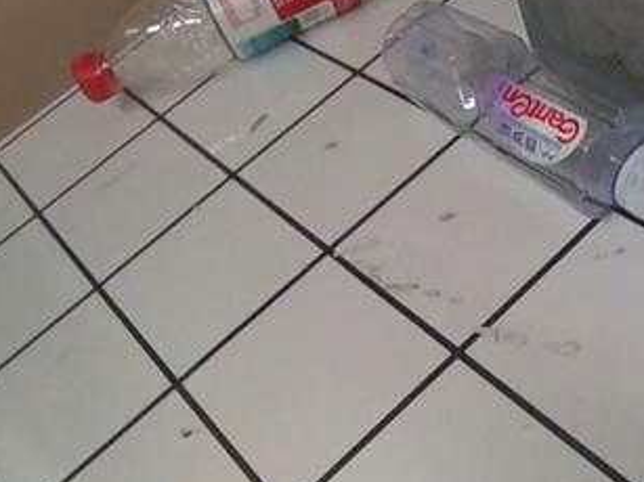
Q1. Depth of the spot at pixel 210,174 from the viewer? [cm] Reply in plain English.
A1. Along the camera's viewing axis, the spot at pixel 210,174 is 50.4cm out.

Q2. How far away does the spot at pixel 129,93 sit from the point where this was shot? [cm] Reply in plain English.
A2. The z-distance from the camera to the spot at pixel 129,93 is 59.9cm.

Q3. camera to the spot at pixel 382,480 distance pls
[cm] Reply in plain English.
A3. The distance from the camera to the spot at pixel 382,480 comes out to 32.9cm.

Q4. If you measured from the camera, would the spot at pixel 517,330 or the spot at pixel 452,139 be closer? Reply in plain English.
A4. Of the spot at pixel 517,330 and the spot at pixel 452,139, nearest the camera position is the spot at pixel 517,330.

